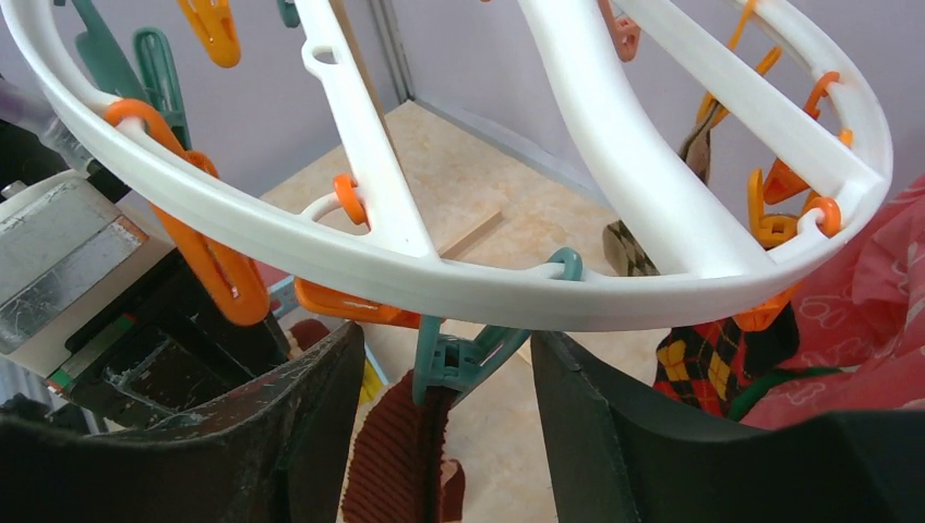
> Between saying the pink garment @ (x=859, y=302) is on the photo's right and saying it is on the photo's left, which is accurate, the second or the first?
The first
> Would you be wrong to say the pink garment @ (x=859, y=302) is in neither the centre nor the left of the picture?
No
